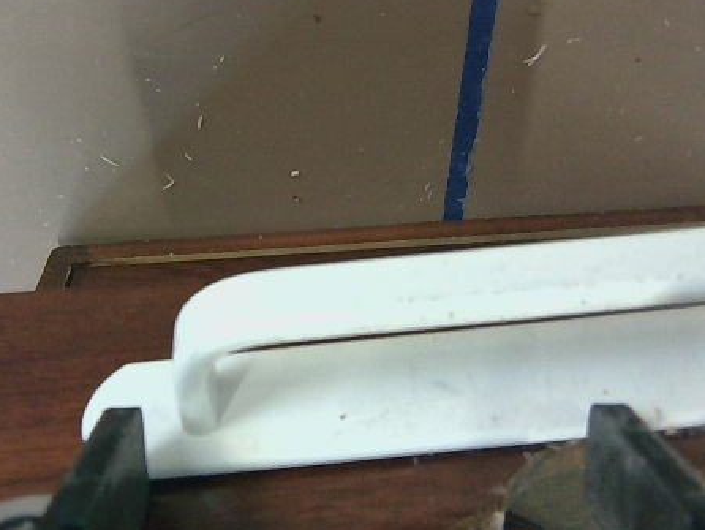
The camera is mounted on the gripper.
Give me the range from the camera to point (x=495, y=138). Approximately 30.8 centimetres
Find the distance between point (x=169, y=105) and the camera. Approximately 28.7 centimetres
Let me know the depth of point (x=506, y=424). Approximately 17.0 centimetres
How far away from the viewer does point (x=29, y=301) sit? Approximately 22.8 centimetres
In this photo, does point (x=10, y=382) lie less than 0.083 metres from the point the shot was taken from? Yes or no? No
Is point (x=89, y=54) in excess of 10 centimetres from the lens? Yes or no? Yes
